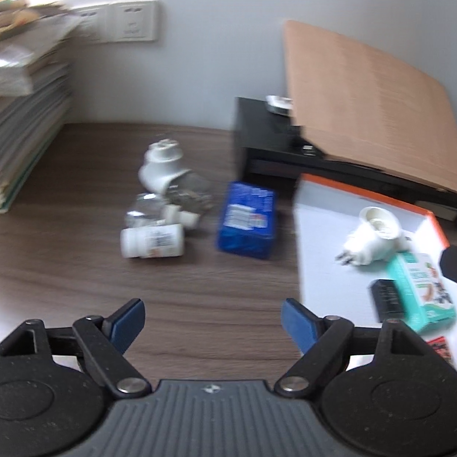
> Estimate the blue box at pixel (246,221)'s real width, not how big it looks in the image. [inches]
2.3 inches
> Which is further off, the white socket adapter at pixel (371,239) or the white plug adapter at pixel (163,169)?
The white plug adapter
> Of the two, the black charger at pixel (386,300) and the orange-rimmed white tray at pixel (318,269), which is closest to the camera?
The black charger
